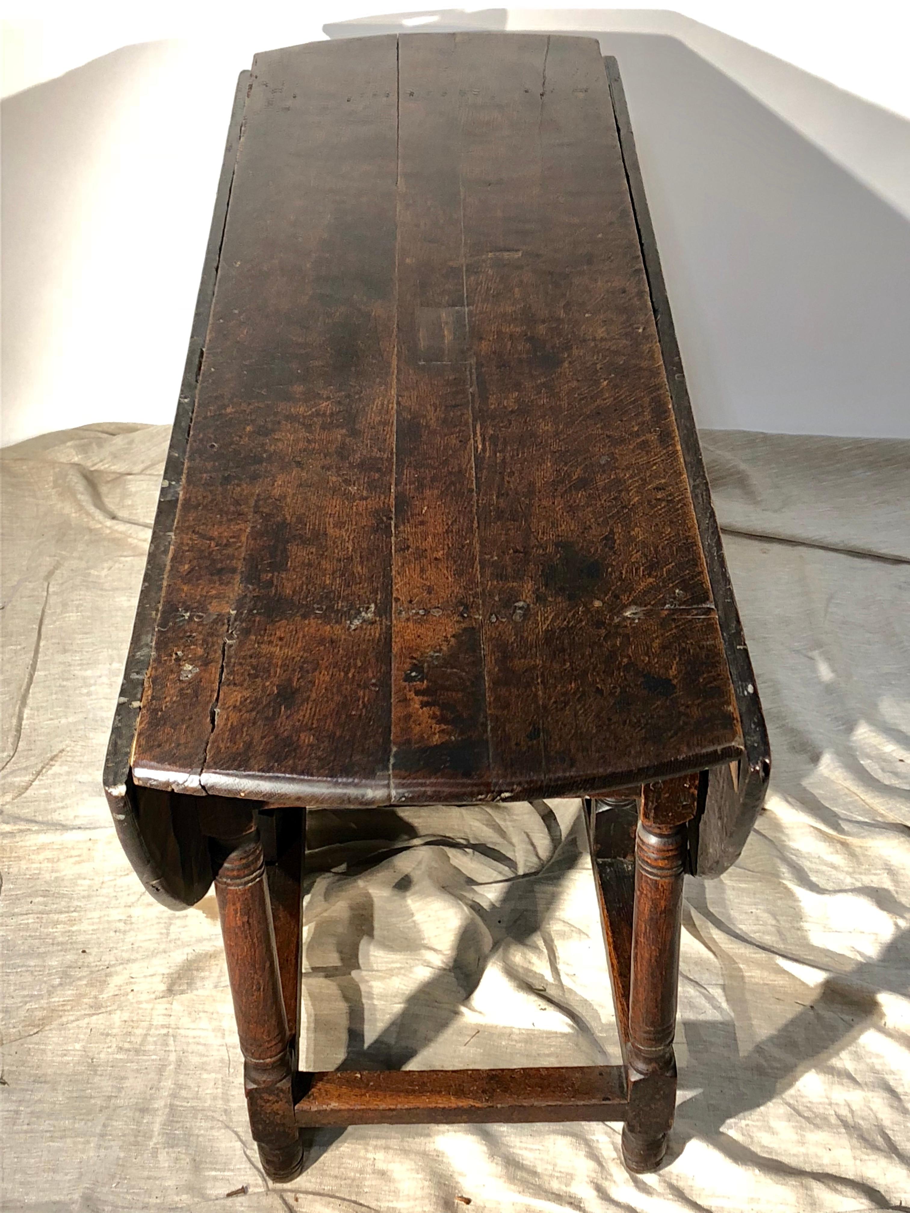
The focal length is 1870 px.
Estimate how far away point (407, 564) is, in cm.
176.5
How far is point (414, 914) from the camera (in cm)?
237.3
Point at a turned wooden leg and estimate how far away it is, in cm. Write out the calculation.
Pixel: (655, 968)
Edges: (645, 1168), (670, 779)
Span in pixels = sqrt((670 - 645)^2 + (1168 - 779)^2) = 390 px
True span ≈ 40.0 cm
Depth = focal length * true span / span in pixels = 1870 * 40.0 / 390 = 191.8 cm
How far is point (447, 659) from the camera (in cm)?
167.1
